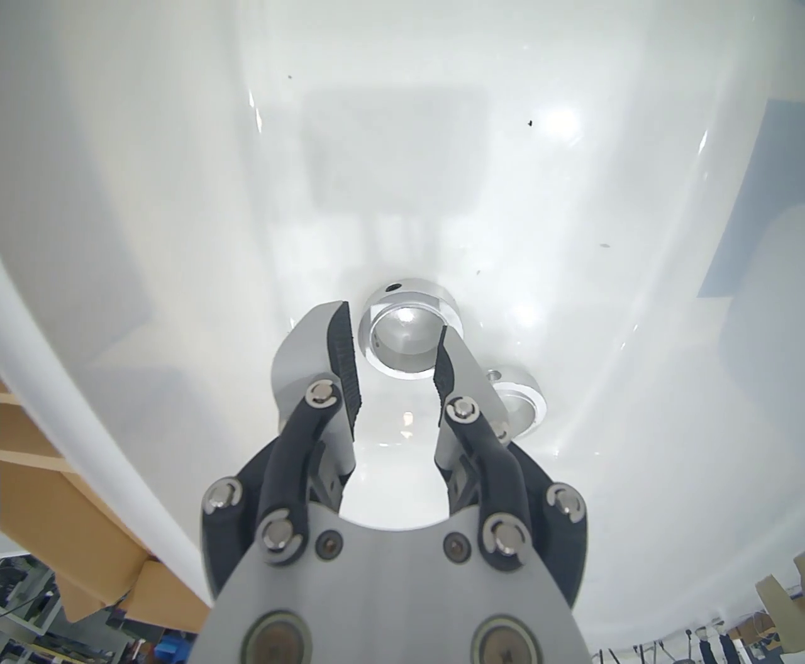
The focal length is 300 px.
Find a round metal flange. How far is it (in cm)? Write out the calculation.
Pixel: (404, 317)
Endpoints: (376, 367), (440, 286)
Size in the image = √((440 - 376)² + (367 - 286)²) = 103 px
True size ≈ 4.8 cm
Distance from the camera = focal length × true size / size in the image = 300 × 4.8 / 103 = 14.0 cm
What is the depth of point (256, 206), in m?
0.128
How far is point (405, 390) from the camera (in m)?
0.176
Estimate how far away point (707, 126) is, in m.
0.099
